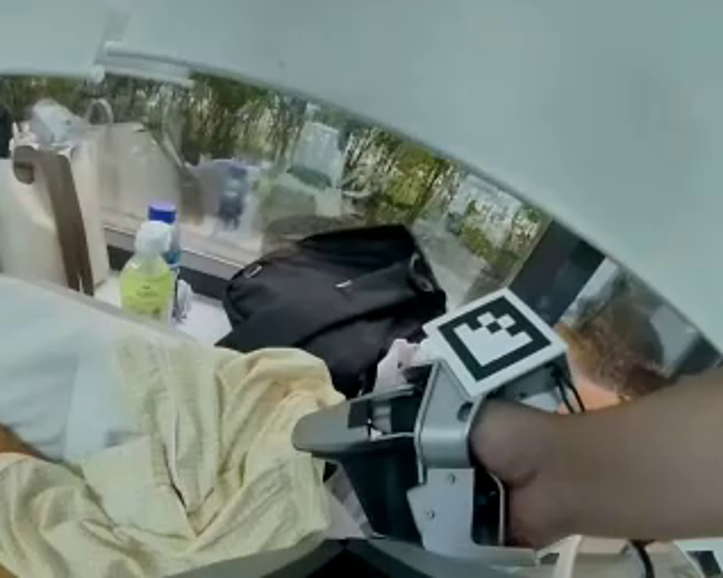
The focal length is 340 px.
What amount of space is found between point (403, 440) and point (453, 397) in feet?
0.147

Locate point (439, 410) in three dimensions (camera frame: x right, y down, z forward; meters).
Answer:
(0.044, 0.066, 0.178)

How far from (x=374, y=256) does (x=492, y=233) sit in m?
0.297

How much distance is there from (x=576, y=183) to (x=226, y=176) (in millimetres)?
780

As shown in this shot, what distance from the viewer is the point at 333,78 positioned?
0.443m

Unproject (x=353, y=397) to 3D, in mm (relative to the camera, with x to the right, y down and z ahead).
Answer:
(-11, 148, 457)

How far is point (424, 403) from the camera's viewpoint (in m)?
0.184

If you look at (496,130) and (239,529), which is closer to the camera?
(239,529)

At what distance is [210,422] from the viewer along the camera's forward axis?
0.277 meters

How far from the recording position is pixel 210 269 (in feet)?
2.246

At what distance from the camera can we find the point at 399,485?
20.4 centimetres

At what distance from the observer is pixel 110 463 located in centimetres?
23.4

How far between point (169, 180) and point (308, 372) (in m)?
0.740

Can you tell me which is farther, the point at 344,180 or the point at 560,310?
the point at 344,180

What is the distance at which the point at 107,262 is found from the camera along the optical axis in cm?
57.9

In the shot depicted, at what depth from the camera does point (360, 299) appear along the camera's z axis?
0.553 meters

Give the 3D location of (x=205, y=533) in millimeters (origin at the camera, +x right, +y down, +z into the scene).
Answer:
(-133, 200, 224)

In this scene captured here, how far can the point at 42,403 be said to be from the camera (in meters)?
0.252

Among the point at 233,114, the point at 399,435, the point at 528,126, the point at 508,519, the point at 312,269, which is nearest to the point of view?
the point at 508,519

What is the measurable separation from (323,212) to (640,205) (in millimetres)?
682

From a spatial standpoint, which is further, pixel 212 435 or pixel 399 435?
pixel 212 435

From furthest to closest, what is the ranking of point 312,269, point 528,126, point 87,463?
point 312,269
point 528,126
point 87,463

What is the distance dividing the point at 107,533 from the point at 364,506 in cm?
22.2
